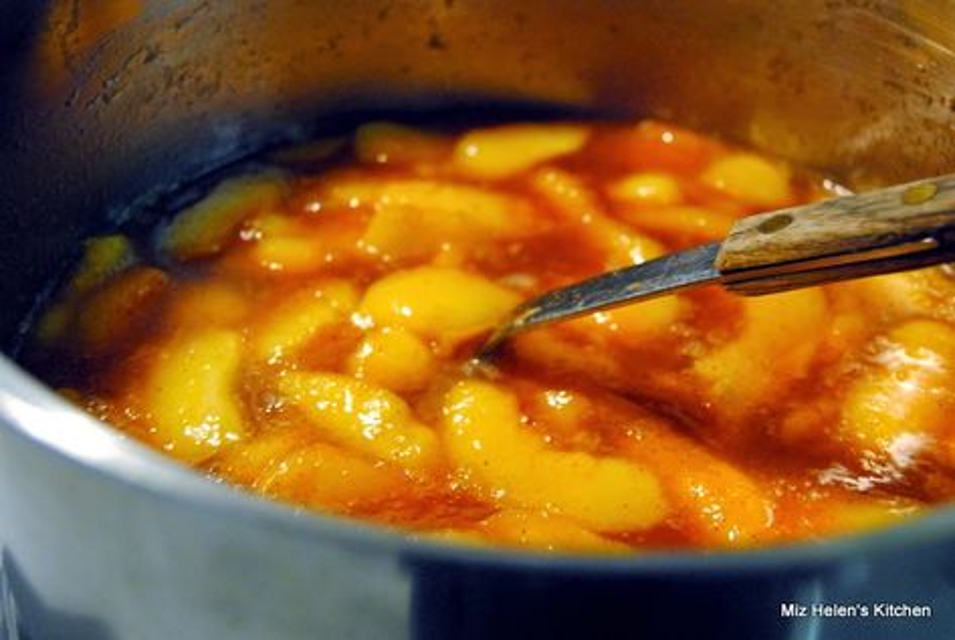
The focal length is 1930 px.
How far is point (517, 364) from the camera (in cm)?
51.1
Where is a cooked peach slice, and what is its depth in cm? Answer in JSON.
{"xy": [542, 467], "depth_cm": 47.3}
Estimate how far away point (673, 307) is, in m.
0.527
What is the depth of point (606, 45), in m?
0.617
